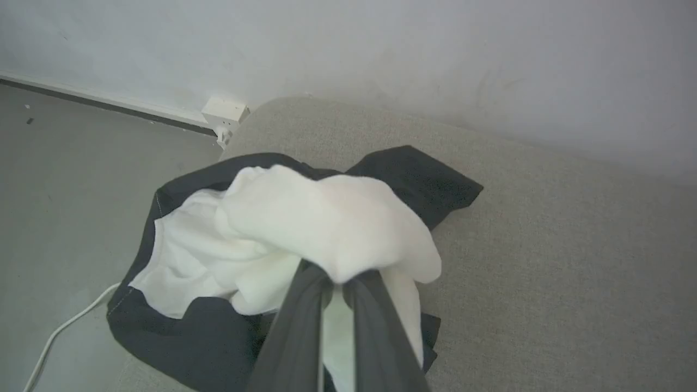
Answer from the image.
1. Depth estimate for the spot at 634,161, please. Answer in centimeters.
38.6cm
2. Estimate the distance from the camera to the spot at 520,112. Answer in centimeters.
39.1cm
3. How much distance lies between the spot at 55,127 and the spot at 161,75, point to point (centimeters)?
45.8cm
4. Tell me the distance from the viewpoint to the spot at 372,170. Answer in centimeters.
27.1cm
